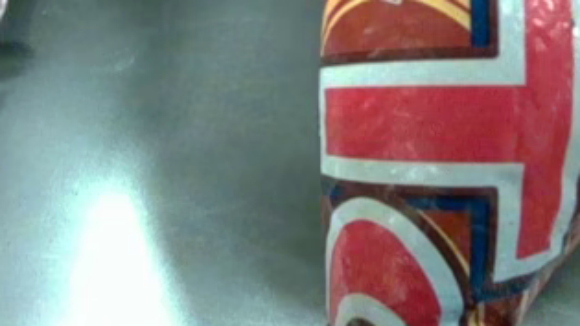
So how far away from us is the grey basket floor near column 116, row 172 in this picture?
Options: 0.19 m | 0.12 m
0.12 m
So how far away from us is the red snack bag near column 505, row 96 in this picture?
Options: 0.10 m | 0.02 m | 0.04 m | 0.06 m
0.06 m
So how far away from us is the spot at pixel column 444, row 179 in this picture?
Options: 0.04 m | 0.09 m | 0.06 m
0.06 m
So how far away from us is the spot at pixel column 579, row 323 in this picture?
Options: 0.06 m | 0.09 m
0.09 m
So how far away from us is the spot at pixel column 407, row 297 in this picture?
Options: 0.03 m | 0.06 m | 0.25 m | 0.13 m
0.06 m
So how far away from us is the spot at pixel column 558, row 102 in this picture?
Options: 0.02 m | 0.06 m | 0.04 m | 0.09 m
0.06 m
